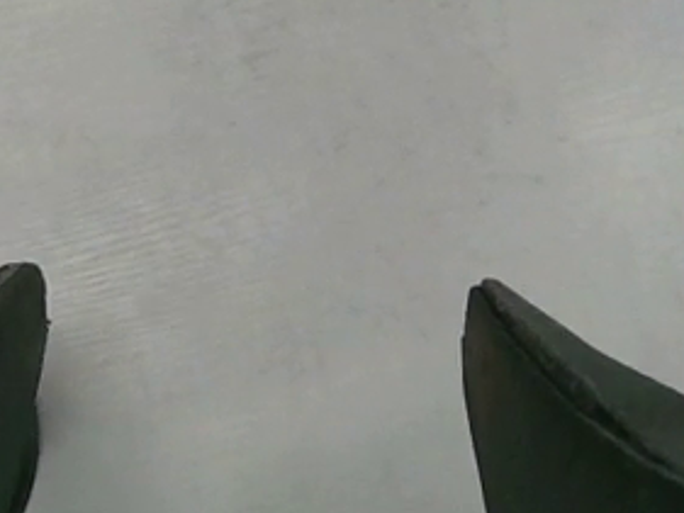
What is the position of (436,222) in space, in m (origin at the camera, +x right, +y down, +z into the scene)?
(0.035, -0.013, 0.363)

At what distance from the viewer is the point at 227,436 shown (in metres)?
0.34

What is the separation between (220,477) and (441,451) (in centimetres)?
8.0

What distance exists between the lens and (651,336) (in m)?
0.37

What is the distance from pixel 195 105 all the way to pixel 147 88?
0.02 m

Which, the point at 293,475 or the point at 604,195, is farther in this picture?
the point at 604,195

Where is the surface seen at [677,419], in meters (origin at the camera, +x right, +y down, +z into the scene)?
(0.031, 0.015, 0.093)

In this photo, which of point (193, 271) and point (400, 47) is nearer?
point (193, 271)

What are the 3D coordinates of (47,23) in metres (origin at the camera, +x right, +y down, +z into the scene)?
(-0.109, -0.086, 0.343)

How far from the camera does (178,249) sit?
0.34 metres

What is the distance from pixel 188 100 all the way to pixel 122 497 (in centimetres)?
14.2

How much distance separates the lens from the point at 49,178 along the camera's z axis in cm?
33.6

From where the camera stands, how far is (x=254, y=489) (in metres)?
0.34

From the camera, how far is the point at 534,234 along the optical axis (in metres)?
0.37

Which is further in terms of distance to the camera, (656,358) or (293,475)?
(656,358)

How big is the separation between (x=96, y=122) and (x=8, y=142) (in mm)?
32

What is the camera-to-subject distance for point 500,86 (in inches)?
14.82

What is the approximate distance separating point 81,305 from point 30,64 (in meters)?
0.09

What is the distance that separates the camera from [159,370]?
0.34 meters

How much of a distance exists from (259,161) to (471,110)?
3.37 inches

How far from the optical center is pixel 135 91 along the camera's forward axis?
13.65 inches
